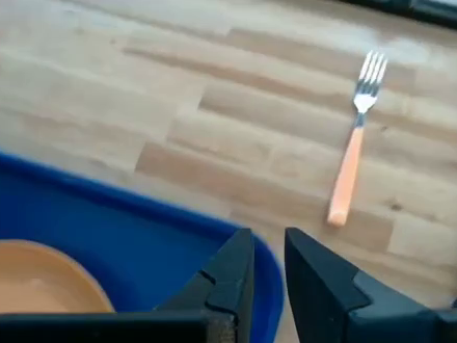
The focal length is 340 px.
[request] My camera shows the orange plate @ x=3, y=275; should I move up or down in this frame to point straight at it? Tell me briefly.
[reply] In the picture, down.
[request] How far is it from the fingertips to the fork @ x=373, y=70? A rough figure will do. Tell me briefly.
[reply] Around 36 cm to the fork @ x=373, y=70.
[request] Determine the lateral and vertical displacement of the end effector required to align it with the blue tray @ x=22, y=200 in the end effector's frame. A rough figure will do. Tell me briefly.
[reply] Move 26 cm to the left and 9 cm down.
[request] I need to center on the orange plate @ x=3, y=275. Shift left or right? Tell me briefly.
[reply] Looks like left.
